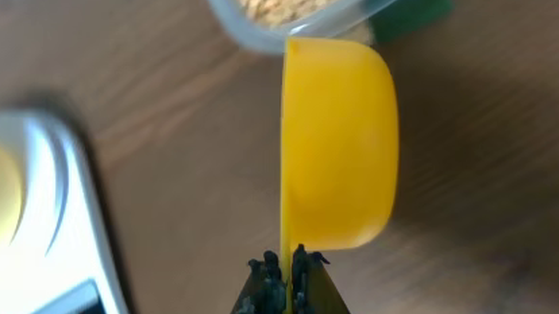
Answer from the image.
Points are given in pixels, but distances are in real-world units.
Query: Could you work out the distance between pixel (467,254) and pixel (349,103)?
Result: 5.8 in or so.
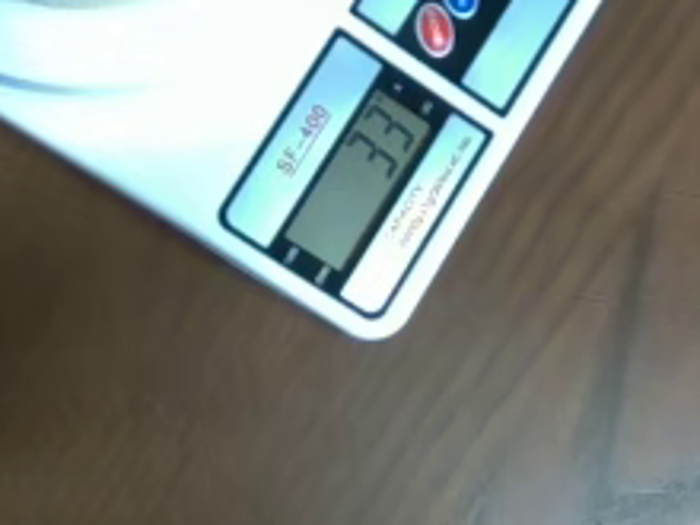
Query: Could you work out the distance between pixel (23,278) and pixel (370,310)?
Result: 4.1 in or so.
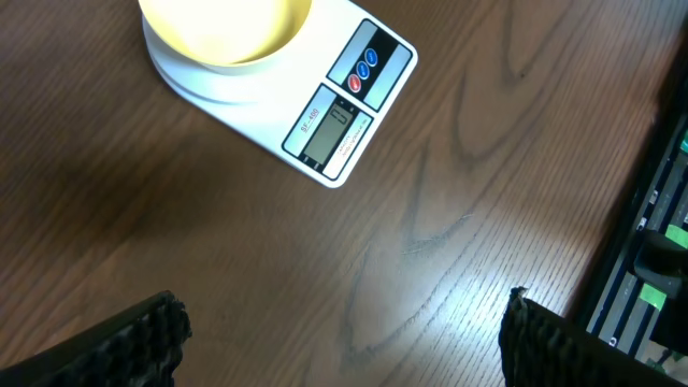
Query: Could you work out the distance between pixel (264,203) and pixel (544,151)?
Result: 10.8 in or so.
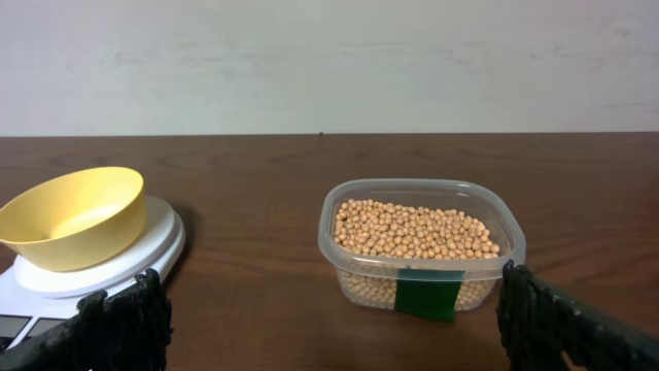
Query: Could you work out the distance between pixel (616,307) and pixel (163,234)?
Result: 16.4 in or so.
